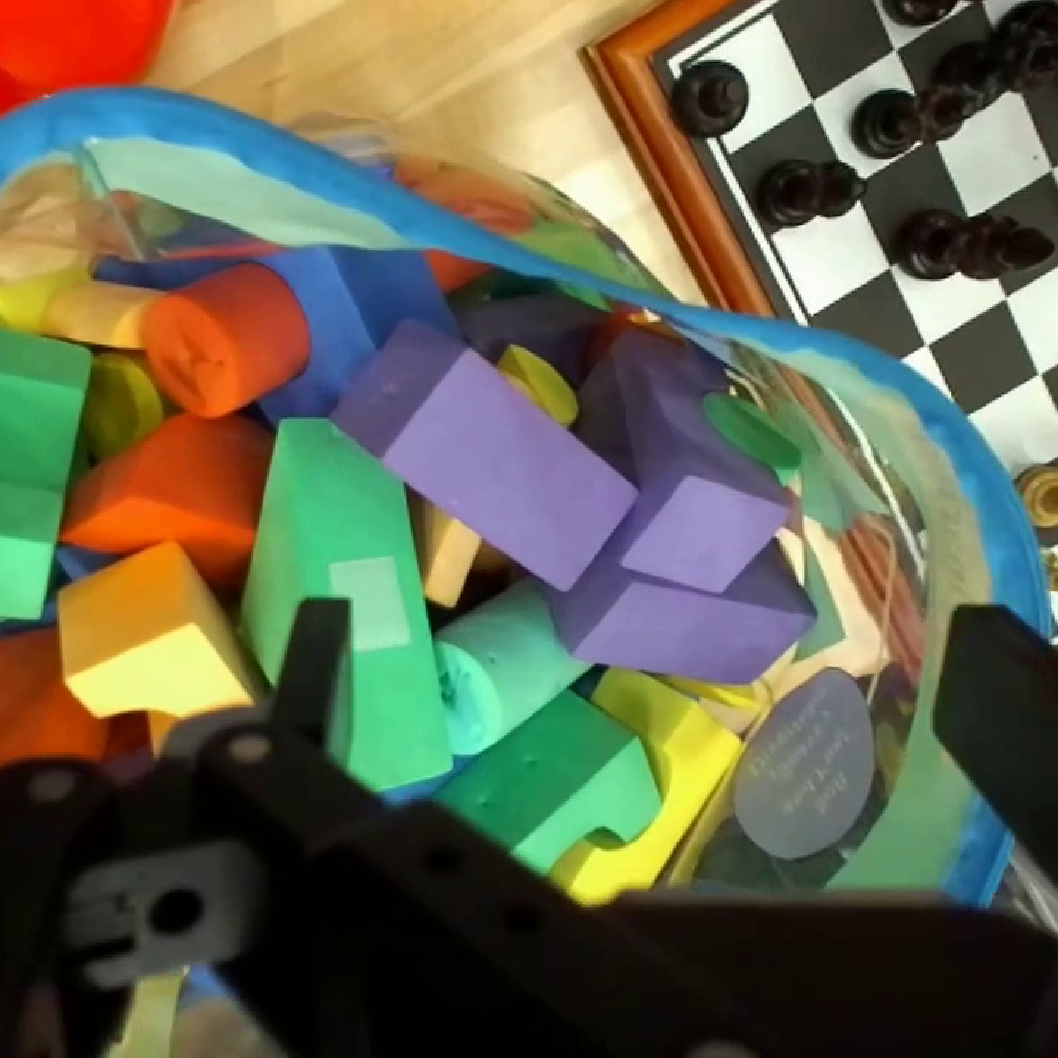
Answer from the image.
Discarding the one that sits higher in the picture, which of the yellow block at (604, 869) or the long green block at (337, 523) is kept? the yellow block
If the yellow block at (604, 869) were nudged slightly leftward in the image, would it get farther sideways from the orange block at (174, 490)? no
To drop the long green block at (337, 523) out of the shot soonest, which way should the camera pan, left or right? right
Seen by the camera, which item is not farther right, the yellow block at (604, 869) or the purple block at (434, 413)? the purple block
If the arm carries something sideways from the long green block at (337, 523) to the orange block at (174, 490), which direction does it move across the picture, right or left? left
